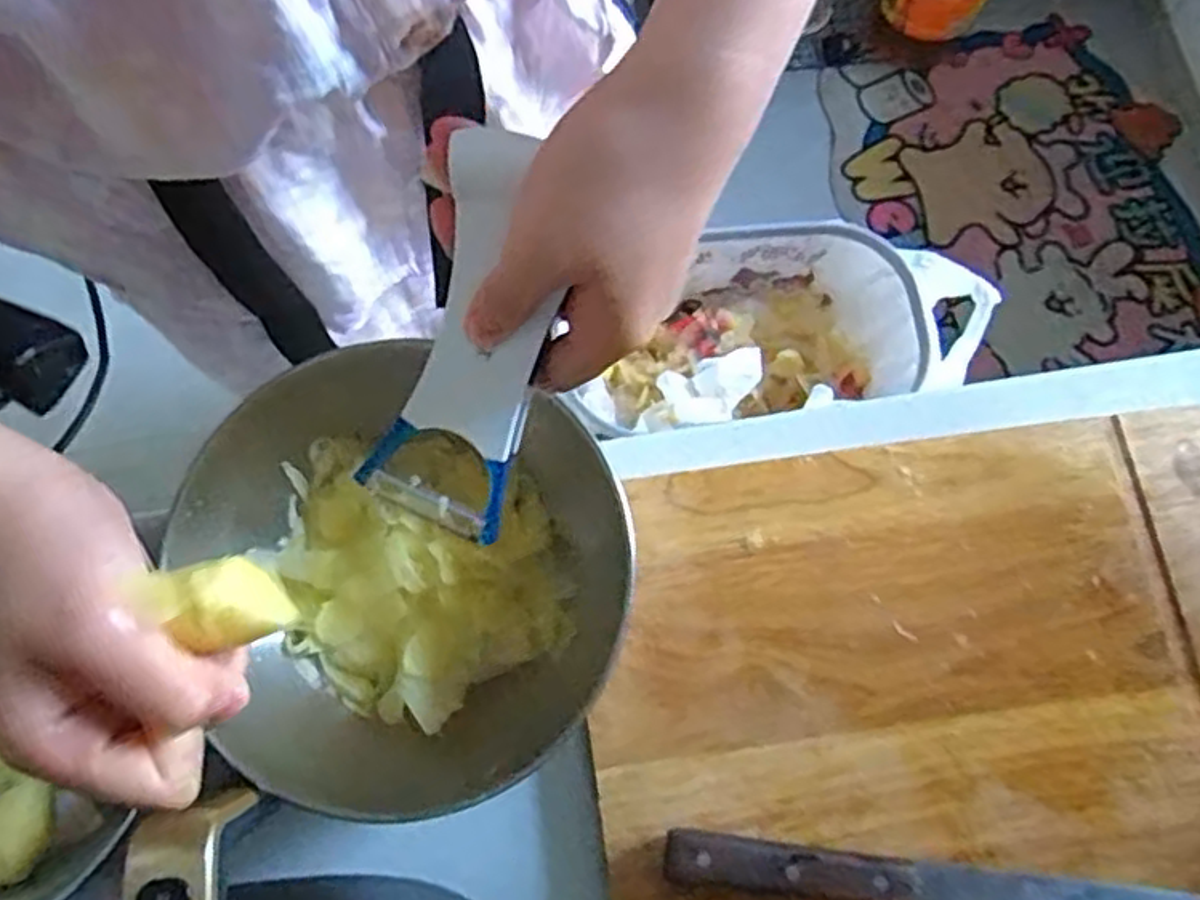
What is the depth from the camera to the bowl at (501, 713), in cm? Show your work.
Edges: (395, 341), (395, 823)
Physical span across the line of sight ≈ 26.6 cm
Apparent span = 823 − 341 = 482 px
Focal length ≈ 900 px
Distance from the camera = focal length × physical span / apparent span = 900 × 26.6 / 482 = 49.7 cm
